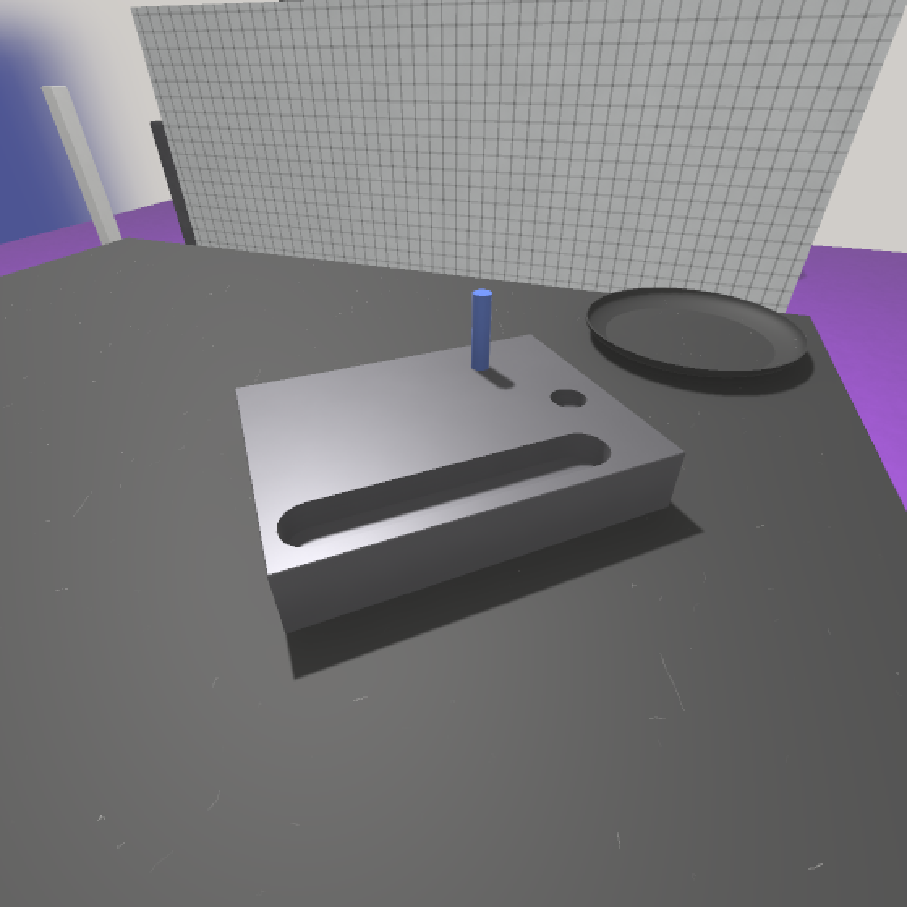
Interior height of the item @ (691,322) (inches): 0.6
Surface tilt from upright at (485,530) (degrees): 0
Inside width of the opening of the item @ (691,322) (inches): 7.4
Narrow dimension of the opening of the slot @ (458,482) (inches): 1.2
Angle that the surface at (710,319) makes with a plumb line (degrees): 88
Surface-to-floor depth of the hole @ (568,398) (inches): 0.4
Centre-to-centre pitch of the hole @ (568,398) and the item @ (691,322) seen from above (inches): 8.9
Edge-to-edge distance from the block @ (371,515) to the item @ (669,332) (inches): 3.2
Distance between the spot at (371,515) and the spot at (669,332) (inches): 14.6
